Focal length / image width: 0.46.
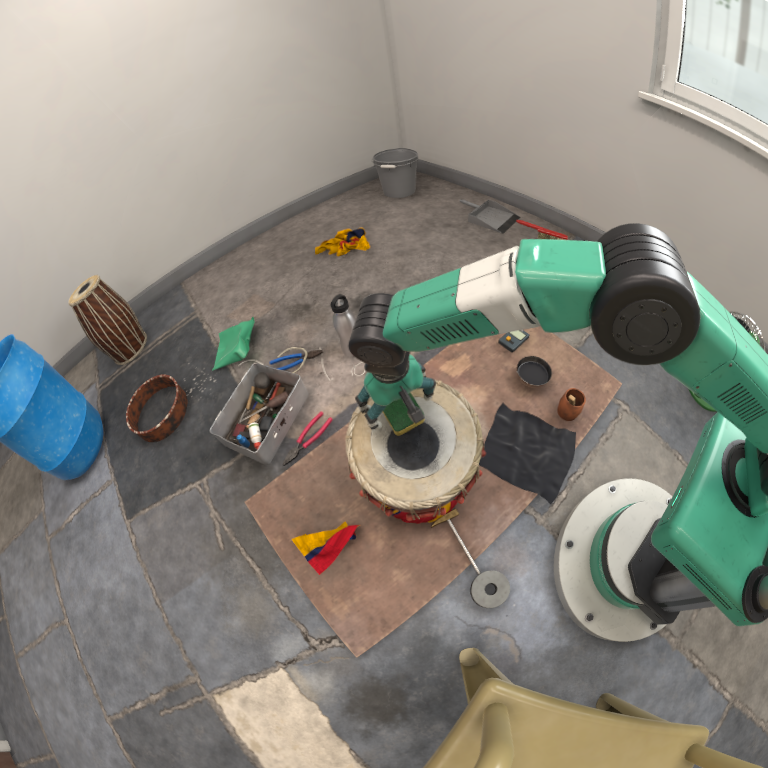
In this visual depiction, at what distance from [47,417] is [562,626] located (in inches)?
71.55

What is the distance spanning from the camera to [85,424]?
110.9cm

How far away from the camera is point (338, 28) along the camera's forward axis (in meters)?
1.328

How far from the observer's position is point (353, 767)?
21.03 inches

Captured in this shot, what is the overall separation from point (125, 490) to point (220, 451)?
46.4cm

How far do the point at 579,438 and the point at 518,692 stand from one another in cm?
81.7

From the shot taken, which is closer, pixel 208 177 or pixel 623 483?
pixel 623 483

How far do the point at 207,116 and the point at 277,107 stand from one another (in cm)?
40.9

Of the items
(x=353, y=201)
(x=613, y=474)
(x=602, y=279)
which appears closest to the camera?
(x=602, y=279)

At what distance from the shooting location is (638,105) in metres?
0.898

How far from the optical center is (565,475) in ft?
3.101

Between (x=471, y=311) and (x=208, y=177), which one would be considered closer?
(x=471, y=311)

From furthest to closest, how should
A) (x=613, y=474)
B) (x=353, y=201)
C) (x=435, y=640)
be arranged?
1. (x=353, y=201)
2. (x=613, y=474)
3. (x=435, y=640)

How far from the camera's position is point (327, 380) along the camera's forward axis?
1.261m

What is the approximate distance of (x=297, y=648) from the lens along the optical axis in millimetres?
756

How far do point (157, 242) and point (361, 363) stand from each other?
54.97 inches

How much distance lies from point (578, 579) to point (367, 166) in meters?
2.556

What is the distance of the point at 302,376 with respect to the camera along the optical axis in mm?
1286

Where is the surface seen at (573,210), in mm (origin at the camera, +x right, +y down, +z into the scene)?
(1012, -926, 1562)

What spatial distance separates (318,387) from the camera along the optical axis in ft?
4.094

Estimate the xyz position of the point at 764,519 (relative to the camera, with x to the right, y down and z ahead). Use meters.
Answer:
(0.604, 0.215, 0.300)

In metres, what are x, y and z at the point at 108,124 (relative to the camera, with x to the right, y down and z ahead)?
(-1.303, -1.227, 0.999)

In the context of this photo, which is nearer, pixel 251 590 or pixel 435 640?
pixel 435 640
